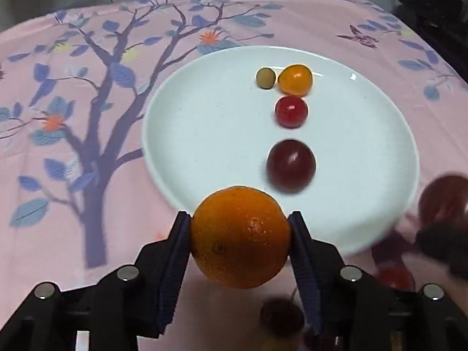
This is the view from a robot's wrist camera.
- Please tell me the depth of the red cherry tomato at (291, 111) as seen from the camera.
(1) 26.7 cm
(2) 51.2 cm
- 1
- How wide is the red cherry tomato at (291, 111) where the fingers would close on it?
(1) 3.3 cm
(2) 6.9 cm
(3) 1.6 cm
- 1
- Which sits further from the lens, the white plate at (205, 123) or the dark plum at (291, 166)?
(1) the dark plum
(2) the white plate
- 2
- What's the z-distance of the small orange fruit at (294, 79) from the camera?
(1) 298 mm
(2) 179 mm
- 1
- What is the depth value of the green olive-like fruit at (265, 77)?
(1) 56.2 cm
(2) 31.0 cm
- 2
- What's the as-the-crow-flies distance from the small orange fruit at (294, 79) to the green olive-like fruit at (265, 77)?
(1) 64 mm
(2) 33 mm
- 2
